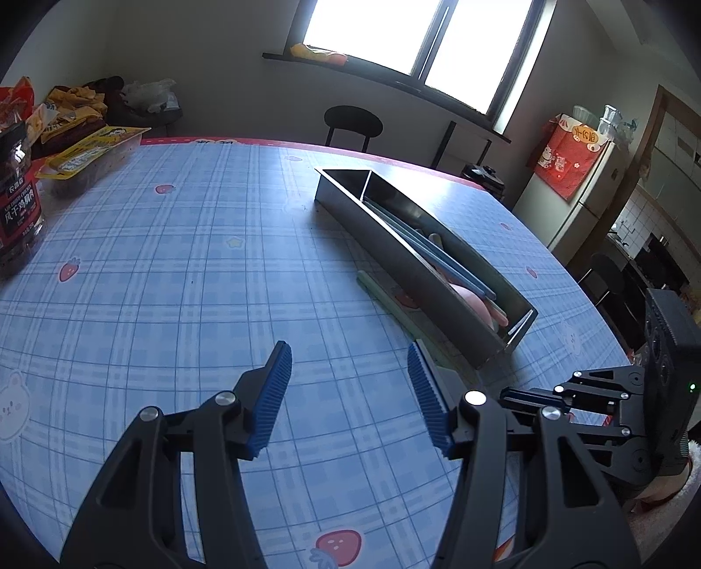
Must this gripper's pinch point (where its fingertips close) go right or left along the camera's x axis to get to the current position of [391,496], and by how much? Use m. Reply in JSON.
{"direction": "right", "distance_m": 0.023}

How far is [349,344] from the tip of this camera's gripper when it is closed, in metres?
0.06

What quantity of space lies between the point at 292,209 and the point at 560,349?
14.92 inches

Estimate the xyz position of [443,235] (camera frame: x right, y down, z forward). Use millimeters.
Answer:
(106, -52, 295)

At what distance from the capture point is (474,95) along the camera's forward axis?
4.251 feet

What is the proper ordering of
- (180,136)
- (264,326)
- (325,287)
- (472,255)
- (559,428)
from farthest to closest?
1. (180,136)
2. (472,255)
3. (325,287)
4. (264,326)
5. (559,428)

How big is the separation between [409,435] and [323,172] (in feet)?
0.92

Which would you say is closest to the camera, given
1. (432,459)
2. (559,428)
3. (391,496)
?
(559,428)

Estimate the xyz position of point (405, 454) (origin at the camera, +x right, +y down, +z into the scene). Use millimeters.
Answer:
(34, 108, 140)

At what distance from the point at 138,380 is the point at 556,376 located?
1.249 feet

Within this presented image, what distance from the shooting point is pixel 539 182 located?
146.7 cm

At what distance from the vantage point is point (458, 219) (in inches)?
17.16

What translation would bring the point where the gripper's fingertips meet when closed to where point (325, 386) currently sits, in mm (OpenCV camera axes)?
(-16, 32, 32)

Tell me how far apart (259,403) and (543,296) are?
1.399 feet

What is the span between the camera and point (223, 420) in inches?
2.51

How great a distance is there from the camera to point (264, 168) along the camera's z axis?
1.192ft

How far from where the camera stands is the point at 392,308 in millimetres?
224

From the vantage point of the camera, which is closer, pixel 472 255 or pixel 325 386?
pixel 325 386

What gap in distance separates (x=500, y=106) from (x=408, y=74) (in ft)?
2.45

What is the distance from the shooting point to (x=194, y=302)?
0.17 metres

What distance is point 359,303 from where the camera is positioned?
0.22m

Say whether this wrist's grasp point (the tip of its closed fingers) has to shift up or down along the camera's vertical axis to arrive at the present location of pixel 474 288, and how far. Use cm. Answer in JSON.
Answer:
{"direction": "up", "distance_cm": 2.8}

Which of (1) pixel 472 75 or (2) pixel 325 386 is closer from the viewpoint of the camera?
(2) pixel 325 386

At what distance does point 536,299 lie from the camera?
0.33 m

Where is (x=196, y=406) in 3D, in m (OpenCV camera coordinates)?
(-0.089, 0.072, 0.125)

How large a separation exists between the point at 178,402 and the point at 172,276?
0.10 m

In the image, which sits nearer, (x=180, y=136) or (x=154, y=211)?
(x=154, y=211)
